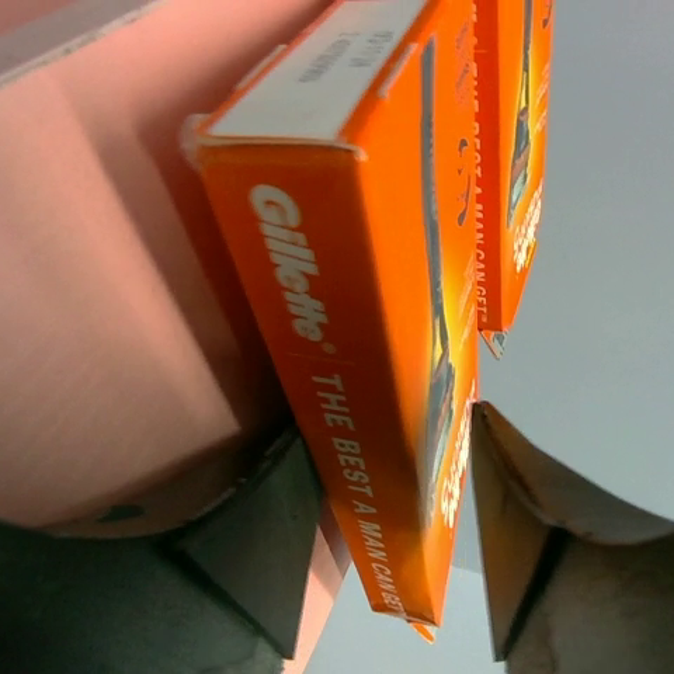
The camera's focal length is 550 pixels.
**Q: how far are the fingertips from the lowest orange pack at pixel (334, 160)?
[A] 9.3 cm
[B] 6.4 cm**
A

